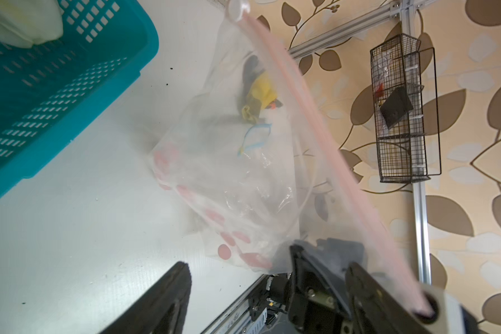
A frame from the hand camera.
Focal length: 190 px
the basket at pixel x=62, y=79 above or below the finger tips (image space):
Above.
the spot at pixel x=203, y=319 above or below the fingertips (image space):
Below.
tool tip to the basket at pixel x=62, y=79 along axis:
197 millimeters.
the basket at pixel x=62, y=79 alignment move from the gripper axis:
261 millimeters to the left, then 73 millimeters up.
